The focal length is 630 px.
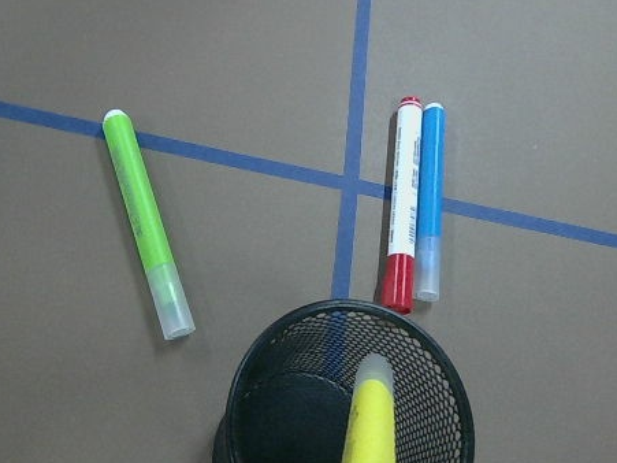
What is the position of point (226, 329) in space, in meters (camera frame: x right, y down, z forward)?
(-0.042, 0.050, 0.331)

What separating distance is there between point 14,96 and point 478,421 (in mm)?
312

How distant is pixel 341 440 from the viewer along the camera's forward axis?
1.028ft

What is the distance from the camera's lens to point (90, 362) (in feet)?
1.02

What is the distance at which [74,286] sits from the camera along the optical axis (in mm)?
323

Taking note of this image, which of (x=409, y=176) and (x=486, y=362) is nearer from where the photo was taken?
(x=486, y=362)

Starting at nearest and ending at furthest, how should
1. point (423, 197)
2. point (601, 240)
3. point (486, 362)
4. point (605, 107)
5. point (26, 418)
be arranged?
point (26, 418) < point (486, 362) < point (423, 197) < point (601, 240) < point (605, 107)

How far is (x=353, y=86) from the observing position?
16.38 inches

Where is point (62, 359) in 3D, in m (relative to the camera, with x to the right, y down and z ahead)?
(-0.117, 0.061, 0.307)

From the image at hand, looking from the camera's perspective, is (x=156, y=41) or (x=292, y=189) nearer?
(x=292, y=189)

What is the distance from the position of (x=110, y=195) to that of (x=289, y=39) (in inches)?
6.40

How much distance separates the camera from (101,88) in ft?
1.23

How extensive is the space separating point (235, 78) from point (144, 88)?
5.7cm

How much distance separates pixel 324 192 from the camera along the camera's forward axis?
378mm

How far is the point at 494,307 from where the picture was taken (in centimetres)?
36.9

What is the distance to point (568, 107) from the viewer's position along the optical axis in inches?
17.73

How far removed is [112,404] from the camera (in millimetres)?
304

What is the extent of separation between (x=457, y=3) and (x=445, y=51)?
52mm

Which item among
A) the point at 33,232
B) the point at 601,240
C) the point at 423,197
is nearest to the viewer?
the point at 33,232

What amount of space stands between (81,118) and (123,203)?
0.06 m

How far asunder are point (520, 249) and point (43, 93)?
0.981ft

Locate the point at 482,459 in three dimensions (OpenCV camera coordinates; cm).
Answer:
(8.9, 11.7, 33.1)

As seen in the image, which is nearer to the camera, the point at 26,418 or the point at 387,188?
the point at 26,418
